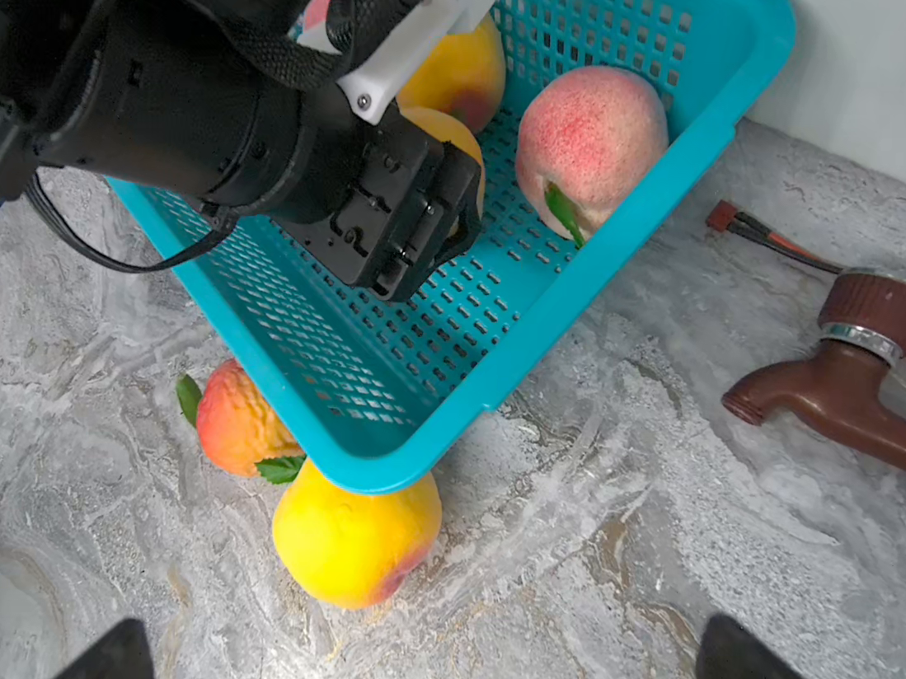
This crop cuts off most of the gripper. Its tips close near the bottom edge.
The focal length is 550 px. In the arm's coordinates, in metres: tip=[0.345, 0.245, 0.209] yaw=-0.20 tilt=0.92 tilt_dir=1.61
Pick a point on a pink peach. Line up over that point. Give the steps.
Pink peach: at (595, 131)
Spot straight below the gripper: (554, 622)
Gap right in the picture: about 0.044 m
Gap up in the picture: about 0.195 m
Picture right, in the arm's axes = (cos(yaw), sin(yaw)) = (cos(-0.20), sin(-0.20)) = (0.980, -0.199)
Picture up, in the arm's axes = (-sin(yaw), cos(yaw)) = (0.199, 0.980)
Move = gap right * picture right + gap up * picture up = 0.044 * (0.980, -0.199) + 0.195 * (0.199, 0.980) = (0.082, 0.182) m
New position = tip + move = (0.345, 0.245) + (0.082, 0.182) = (0.427, 0.427) m
Distance to move = sqrt(0.082^2 + 0.182^2) = 0.200 m
Already lined up (within 0.02 m)? 0.200 >= 0.02, so no
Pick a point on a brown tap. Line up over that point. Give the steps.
Brown tap: at (875, 313)
Spot straight below the gripper: (554, 622)
Gap right in the picture: about 0.149 m
Gap up in the picture: about 0.114 m
Picture right, in the arm's axes = (cos(yaw), sin(yaw)) = (cos(-0.20), sin(-0.20)) = (0.980, -0.199)
Picture up, in the arm's axes = (-sin(yaw), cos(yaw)) = (0.199, 0.980)
Move = gap right * picture right + gap up * picture up = 0.149 * (0.980, -0.199) + 0.114 * (0.199, 0.980) = (0.169, 0.082) m
New position = tip + move = (0.345, 0.245) + (0.169, 0.082) = (0.514, 0.327) m
Distance to move = sqrt(0.169^2 + 0.082^2) = 0.188 m
Already lined up (within 0.02 m)? 0.188 >= 0.02, so no
